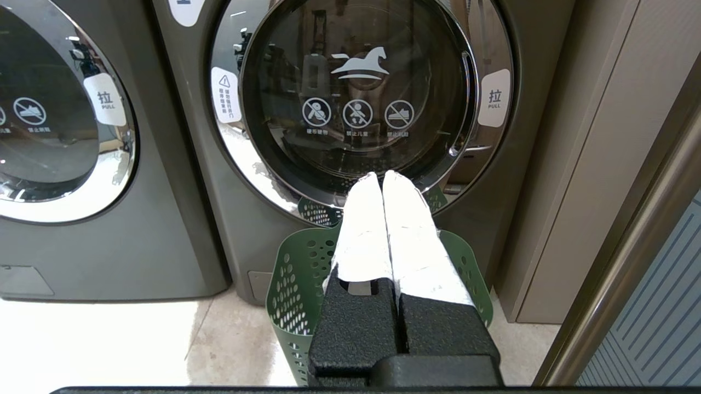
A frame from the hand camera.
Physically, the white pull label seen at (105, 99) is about 3.7 inches in length.
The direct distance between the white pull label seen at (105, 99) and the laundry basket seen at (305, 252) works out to 18.9 inches.
